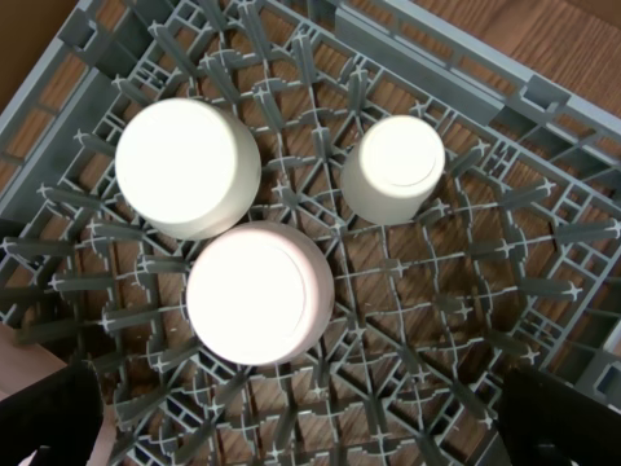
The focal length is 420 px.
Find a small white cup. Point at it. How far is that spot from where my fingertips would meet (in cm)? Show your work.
Where the fingertips would meet: at (297, 385), depth ≈ 9.5 cm
Small white cup: at (397, 168), depth ≈ 27.8 cm
Forward = object depth - fingertip depth = 27.8 - 9.5 = 18.3 cm
Right of the fingertips ≈ 6.6 cm
Down from the fingertips ≈ -7.6 cm
Distance = √(forward² + right² + down²) = √(18.3² + 6.6² + (-7.6)²) = 20.9 cm
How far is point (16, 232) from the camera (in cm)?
40.3
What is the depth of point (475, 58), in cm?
30.1
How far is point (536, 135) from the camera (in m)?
0.35
